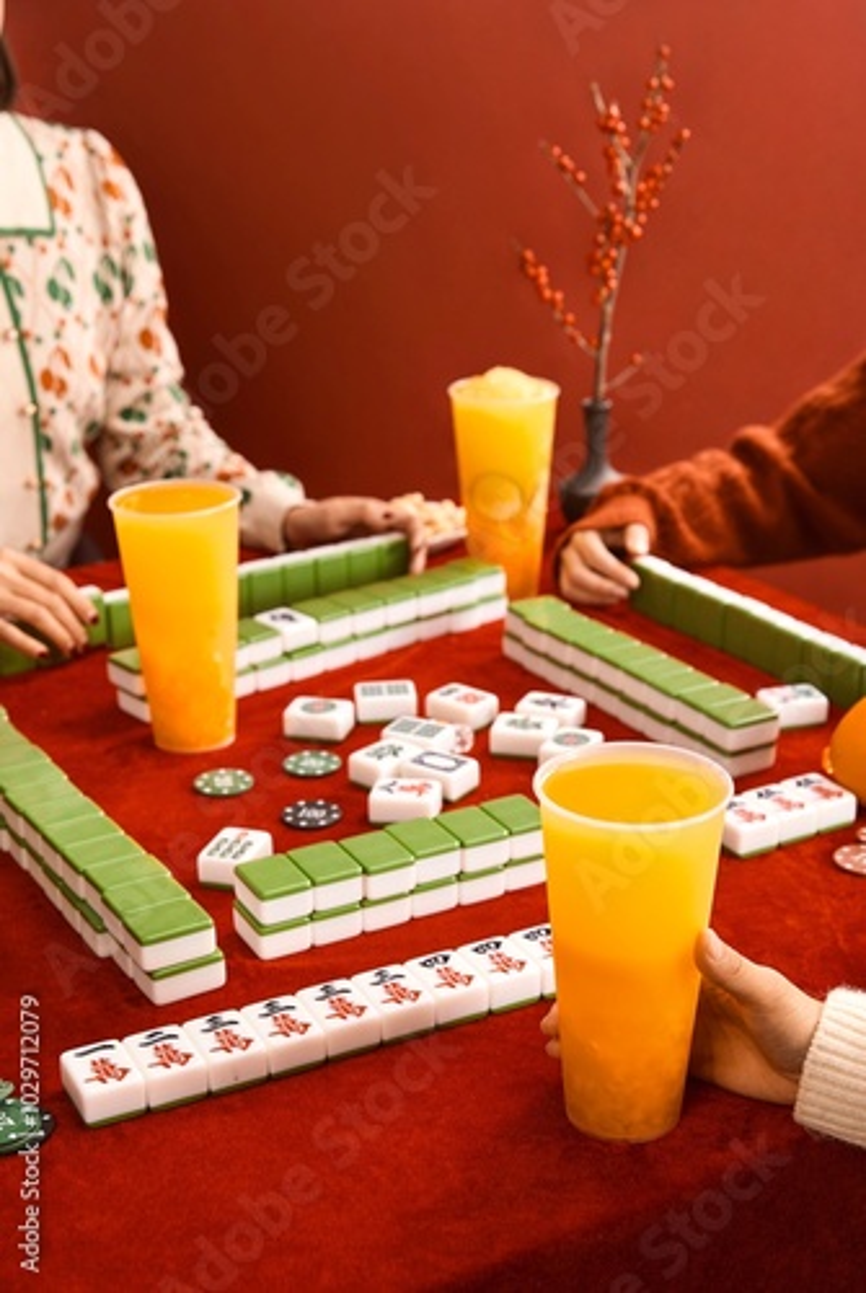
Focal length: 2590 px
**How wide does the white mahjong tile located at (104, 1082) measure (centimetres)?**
About 3.2 centimeters, judging by the image.

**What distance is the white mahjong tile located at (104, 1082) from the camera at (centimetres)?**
The camera is 107.8 centimeters from the white mahjong tile located at (104, 1082).

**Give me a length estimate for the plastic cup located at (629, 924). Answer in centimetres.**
About 15.9 centimeters, I think.

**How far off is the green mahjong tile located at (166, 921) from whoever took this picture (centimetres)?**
Roughly 116.6 centimeters from the viewpoint.

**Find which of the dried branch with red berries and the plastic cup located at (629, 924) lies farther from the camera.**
The more distant is the dried branch with red berries.

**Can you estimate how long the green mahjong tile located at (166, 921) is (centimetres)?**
close to 3.7 centimeters

